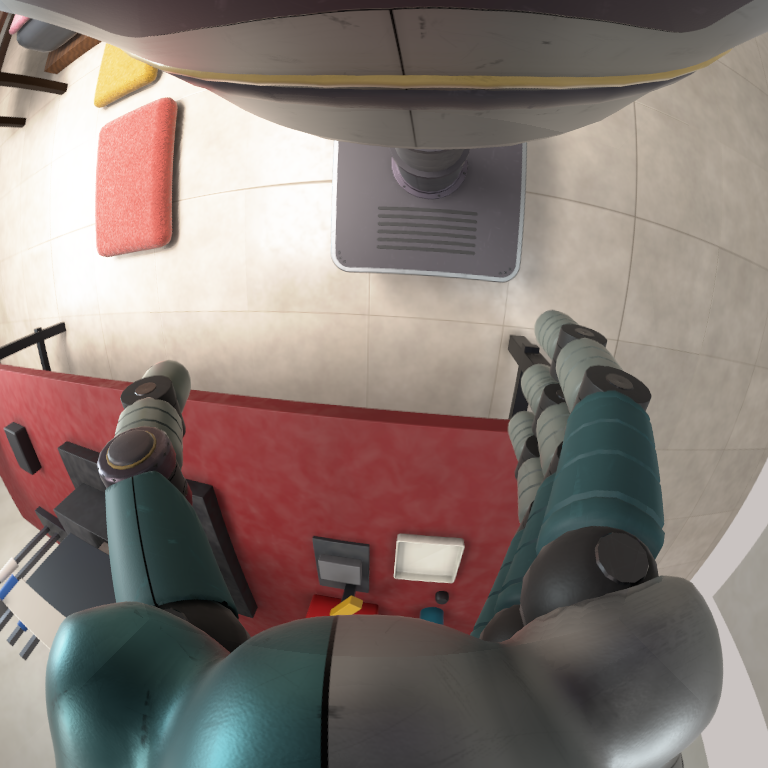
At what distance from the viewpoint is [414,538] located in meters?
0.618

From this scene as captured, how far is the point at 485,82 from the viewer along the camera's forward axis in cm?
7.2

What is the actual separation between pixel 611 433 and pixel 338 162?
0.988 metres

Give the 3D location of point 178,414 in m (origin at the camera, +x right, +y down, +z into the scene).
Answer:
(-0.111, 0.017, 0.166)

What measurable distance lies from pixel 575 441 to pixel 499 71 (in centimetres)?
11.0

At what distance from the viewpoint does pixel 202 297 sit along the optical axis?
1321mm

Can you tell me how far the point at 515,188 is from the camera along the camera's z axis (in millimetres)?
791

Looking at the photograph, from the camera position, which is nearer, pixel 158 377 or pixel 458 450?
pixel 158 377

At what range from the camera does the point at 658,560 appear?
161.3cm

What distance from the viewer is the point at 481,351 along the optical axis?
1266mm

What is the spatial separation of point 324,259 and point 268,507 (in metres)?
0.898

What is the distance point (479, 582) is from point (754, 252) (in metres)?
1.860

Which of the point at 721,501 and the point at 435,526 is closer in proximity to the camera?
the point at 435,526

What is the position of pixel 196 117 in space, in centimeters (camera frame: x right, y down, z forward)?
(-78.7, -111.9, 100.6)

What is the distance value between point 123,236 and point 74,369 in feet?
3.677

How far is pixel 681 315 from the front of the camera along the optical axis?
1070 mm

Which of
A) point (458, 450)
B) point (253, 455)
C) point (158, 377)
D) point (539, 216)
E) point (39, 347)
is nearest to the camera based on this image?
point (158, 377)

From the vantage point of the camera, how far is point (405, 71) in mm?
71

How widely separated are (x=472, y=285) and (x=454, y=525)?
2.814ft

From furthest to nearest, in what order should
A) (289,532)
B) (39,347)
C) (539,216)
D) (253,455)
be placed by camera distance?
(39,347) > (539,216) > (289,532) > (253,455)

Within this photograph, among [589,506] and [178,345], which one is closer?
[589,506]

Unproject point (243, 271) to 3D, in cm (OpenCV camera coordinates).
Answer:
(-55.9, -44.7, 125.8)

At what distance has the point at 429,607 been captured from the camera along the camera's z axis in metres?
0.730
